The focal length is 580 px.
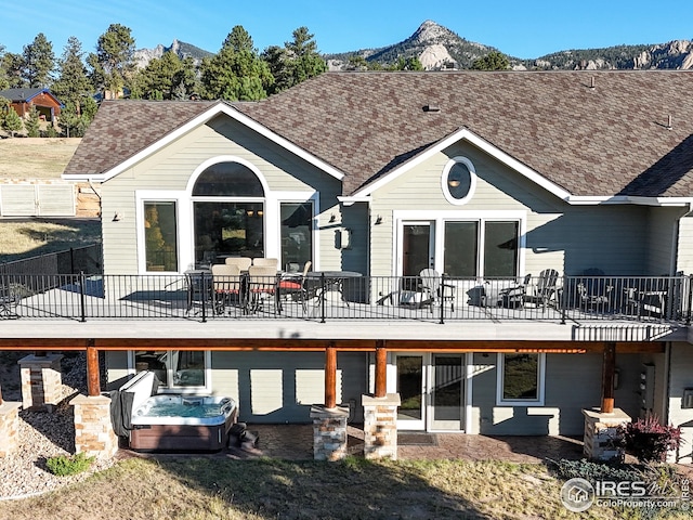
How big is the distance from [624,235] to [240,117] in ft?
31.1

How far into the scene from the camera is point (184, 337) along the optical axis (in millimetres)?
11898

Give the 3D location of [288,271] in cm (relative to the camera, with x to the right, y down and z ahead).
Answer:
(-143, 28, 1430)

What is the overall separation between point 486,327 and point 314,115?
25.8 feet

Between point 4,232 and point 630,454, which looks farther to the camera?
point 4,232

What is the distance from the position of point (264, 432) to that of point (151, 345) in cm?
355

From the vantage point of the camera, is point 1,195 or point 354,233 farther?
point 1,195

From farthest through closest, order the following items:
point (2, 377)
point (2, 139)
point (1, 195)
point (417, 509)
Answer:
point (2, 139)
point (1, 195)
point (2, 377)
point (417, 509)

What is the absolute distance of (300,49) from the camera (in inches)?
2399

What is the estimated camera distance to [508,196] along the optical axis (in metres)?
13.7

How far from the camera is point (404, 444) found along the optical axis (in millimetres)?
13203

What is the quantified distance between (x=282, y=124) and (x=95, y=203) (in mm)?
30938

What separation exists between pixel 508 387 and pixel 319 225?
19.7ft

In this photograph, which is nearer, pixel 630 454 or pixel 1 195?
pixel 630 454

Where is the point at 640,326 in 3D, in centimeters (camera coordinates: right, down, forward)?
(600, 136, 1186)

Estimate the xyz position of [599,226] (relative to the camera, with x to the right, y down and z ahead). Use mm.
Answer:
(6059, -791, 13922)

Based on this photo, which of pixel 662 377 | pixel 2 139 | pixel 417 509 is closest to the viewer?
pixel 417 509

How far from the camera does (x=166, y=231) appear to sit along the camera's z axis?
45.9ft

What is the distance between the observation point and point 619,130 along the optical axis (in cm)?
1581

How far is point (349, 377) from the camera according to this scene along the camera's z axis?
14414 mm

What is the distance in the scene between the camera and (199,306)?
42.7 feet

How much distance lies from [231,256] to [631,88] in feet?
42.1

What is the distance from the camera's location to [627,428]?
1184cm
